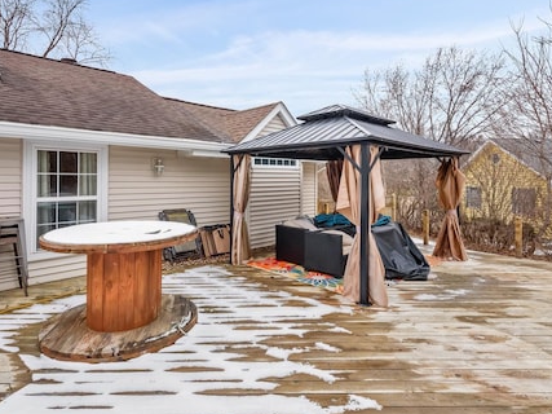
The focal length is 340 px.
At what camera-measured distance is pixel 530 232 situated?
30.8 ft

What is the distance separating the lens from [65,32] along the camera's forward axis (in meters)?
13.7

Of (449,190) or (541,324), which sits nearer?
(541,324)

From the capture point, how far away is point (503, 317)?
4112mm

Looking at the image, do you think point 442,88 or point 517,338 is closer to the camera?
point 517,338

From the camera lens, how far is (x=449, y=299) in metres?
4.71

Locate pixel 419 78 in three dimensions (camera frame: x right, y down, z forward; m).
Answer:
(5.79, -5.24, 13.67)

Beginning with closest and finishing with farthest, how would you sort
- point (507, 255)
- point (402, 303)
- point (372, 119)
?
1. point (402, 303)
2. point (372, 119)
3. point (507, 255)

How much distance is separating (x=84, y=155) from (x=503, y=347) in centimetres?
603

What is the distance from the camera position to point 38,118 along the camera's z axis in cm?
474

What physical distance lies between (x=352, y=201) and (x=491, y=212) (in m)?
8.53

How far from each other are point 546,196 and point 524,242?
143cm

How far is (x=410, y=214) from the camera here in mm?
12419

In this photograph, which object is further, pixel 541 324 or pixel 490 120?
pixel 490 120

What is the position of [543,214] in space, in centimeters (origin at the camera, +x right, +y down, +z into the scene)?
(696, 14, 919)

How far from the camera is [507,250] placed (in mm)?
8539

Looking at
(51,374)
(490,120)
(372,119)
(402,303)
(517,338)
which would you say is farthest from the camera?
(490,120)

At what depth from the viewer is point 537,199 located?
379 inches

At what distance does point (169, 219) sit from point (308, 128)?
314 cm

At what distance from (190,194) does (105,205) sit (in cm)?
184

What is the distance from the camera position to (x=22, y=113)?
184 inches

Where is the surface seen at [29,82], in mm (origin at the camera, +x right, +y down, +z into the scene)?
(-4289, -2179, 5710)

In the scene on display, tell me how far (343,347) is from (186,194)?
15.8 feet
